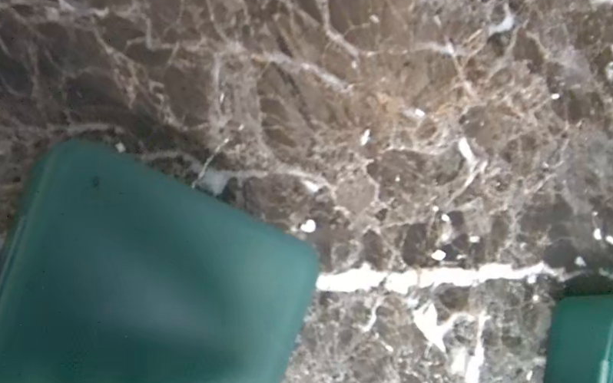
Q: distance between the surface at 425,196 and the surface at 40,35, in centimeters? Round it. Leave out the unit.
13
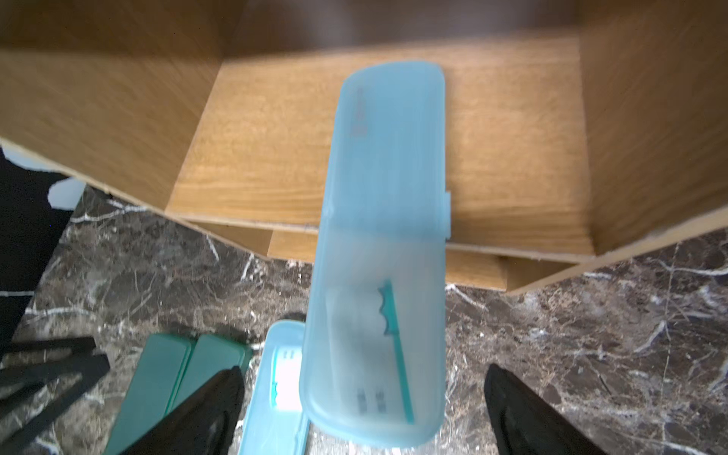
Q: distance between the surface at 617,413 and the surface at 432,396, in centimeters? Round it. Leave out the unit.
26
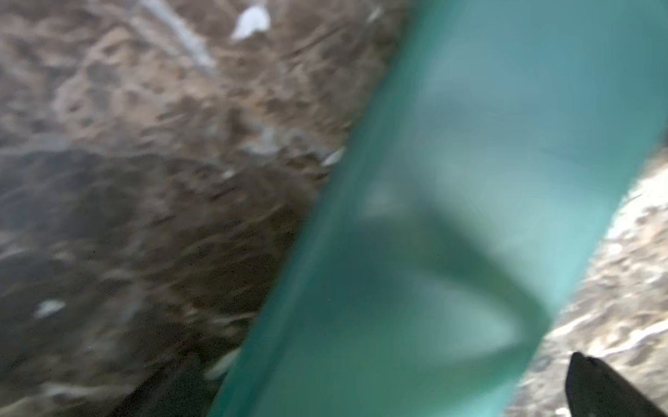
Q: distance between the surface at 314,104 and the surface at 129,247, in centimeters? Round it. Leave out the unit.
5
